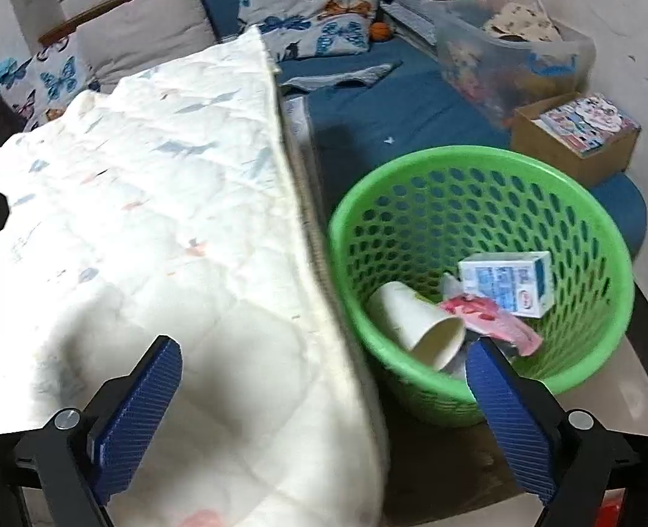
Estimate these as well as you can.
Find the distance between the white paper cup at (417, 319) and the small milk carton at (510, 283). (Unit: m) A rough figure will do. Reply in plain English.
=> 0.13 m or so.
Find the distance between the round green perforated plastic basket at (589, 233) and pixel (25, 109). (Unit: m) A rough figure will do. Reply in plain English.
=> 2.11 m or so.
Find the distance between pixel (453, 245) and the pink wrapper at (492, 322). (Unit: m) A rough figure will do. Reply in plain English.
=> 0.13 m or so.
